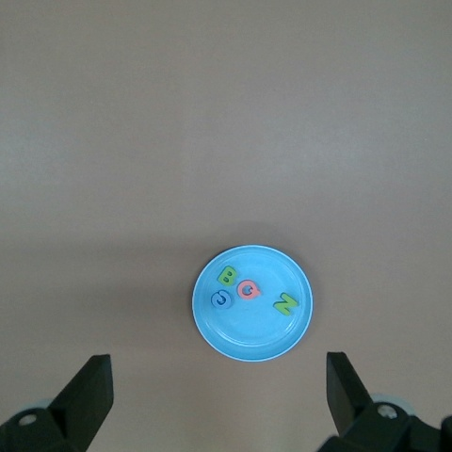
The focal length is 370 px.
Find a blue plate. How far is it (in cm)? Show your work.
Position in the image: (252, 294)
Edge pixels: (192, 303), (312, 303)
Apparent size = 312 - 192 = 120 px
True size ≈ 19.7 cm
Depth = focal length × true size / apparent size = 370 × 19.7 / 120 = 60.7 cm
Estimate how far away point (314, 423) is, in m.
0.643
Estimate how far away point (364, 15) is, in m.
0.569
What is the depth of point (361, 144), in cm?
59.0
